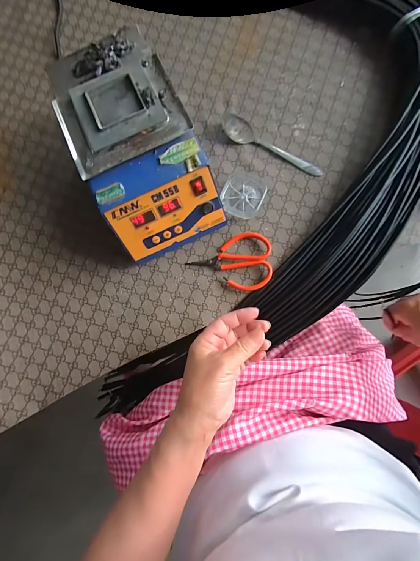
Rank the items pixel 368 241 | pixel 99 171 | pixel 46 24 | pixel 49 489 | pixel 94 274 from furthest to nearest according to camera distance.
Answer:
pixel 49 489, pixel 46 24, pixel 94 274, pixel 368 241, pixel 99 171

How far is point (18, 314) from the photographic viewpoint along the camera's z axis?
37.7cm

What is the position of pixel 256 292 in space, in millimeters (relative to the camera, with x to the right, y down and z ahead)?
(62, 17, 364)

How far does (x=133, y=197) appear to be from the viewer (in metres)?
0.306

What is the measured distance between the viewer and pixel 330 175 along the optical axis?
37.4 cm

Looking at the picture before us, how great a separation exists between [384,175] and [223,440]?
1.222ft

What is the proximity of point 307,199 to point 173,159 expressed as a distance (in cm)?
19.0

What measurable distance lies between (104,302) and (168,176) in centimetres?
19.3

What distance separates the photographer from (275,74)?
0.399 meters

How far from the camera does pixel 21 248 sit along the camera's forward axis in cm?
39.3

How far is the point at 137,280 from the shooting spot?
37.9 cm

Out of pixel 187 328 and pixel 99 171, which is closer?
pixel 99 171

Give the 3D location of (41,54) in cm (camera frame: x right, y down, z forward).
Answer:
(-26.9, -36.1, 43.2)

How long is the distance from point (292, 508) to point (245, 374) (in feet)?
0.446

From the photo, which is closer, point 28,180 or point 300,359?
point 300,359

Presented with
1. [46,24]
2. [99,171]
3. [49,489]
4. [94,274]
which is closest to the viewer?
[99,171]

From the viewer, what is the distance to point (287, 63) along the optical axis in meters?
0.399

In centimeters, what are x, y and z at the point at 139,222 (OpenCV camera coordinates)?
(-8.5, -7.0, 32.5)

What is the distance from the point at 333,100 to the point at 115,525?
55.6 cm

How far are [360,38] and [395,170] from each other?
0.714 ft

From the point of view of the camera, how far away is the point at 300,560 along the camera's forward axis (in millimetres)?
177

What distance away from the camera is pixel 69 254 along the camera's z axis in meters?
0.386
